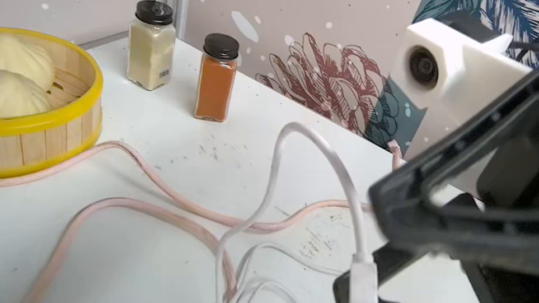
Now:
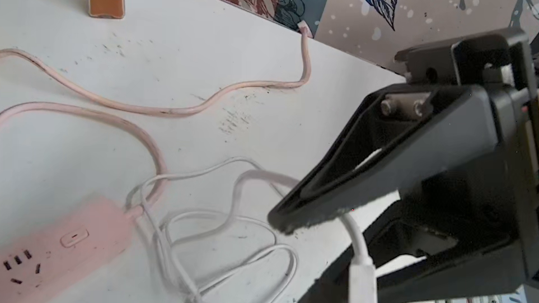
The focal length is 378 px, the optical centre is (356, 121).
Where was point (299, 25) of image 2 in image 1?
[389, 144]
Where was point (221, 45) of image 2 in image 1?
[312, 157]
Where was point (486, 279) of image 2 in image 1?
moved
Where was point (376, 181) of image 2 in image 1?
moved
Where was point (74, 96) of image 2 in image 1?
[161, 195]
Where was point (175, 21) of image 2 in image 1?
[270, 128]
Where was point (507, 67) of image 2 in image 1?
moved
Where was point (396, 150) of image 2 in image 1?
moved
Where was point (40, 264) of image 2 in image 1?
out of view
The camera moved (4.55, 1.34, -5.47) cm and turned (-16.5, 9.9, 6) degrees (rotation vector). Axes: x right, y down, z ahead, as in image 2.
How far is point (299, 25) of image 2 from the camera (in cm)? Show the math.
Same point in image 1: (389, 144)
Lens distortion: small, but non-square pixels can throw off triangulation
Depth by eye ≈ 72.6 cm
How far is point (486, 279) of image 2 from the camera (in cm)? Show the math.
Same point in image 1: it moved, so can't triangulate
Depth by eye ≈ 14.0 cm
